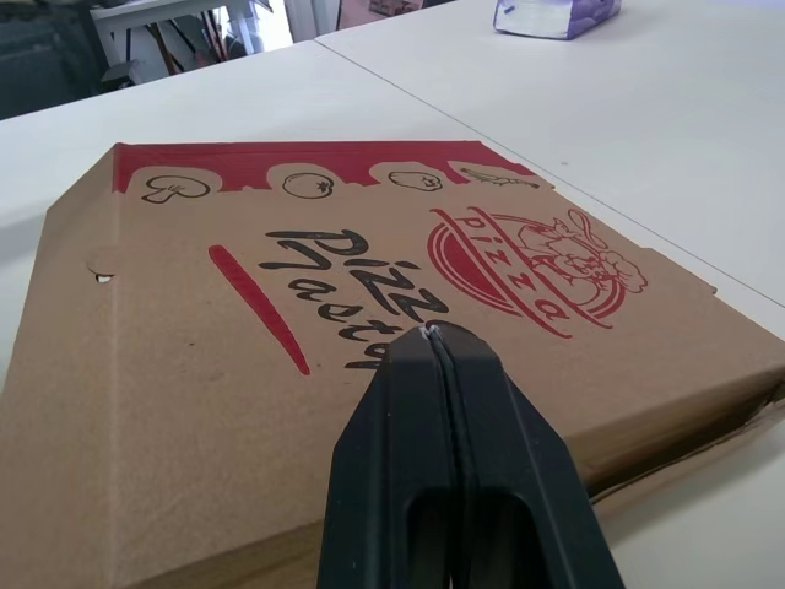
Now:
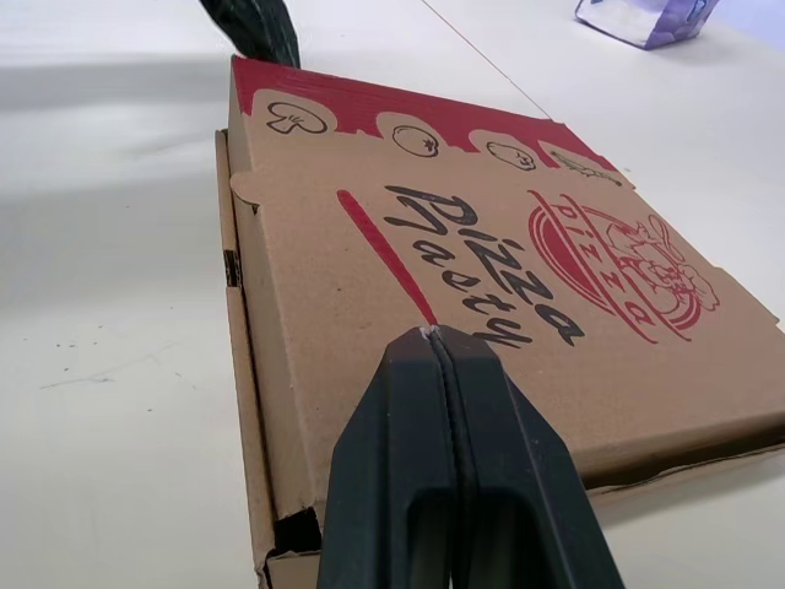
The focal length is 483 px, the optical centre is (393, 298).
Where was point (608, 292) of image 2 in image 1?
[516, 294]
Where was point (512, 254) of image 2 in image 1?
[404, 275]
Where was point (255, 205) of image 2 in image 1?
[108, 275]
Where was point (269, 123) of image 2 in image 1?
[144, 196]
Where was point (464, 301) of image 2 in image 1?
[340, 332]
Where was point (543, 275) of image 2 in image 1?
[440, 290]
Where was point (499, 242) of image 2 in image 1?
[391, 265]
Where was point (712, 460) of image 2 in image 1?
[668, 455]
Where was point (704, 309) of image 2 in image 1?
[629, 293]
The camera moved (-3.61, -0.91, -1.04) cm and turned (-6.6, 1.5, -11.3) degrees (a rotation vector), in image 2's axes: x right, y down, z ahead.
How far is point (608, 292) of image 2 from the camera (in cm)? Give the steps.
In image 1: (516, 294)
Lens distortion: small
Corrected for the turn = (516, 294) rotated by (6.6, -1.5, 11.3) degrees = (507, 262)
Shift in x = 507 - 608 = -101 px
Pixels from centre = 507 - 393 = 114 px
Depth = (focal length * move right - pixels from centre * move ahead) / shift = (483 * (-3.61) - 114 * (-1.04)) / (-101) = (-1743.63 - (-118.56)) / (-101) = -1625.07 / (-101) = 16.1 cm
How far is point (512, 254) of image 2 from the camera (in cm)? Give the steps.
In image 1: (404, 275)
Lens distortion: small
Corrected for the turn = (404, 275) rotated by (6.6, -1.5, 11.3) degrees = (401, 220)
Shift in x = 401 - 512 = -111 px
Pixels from centre = 401 - 393 = 8 px
Depth = (focal length * move right - pixels from centre * move ahead) / shift = (483 * (-3.61) - 8 * (-1.04)) / (-111) = (-1743.63 - (-8.32)) / (-111) = -1735.31 / (-111) = 15.6 cm
